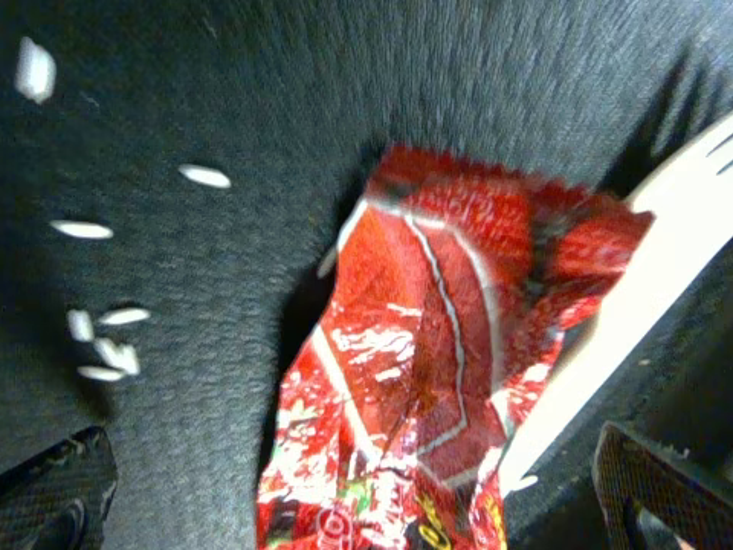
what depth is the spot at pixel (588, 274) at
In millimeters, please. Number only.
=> 95
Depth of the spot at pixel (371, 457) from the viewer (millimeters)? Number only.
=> 112
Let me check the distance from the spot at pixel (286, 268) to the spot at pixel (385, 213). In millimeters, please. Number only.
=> 21
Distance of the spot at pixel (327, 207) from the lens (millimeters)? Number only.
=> 89
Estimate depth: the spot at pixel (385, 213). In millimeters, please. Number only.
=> 91
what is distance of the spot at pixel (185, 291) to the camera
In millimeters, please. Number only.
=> 91
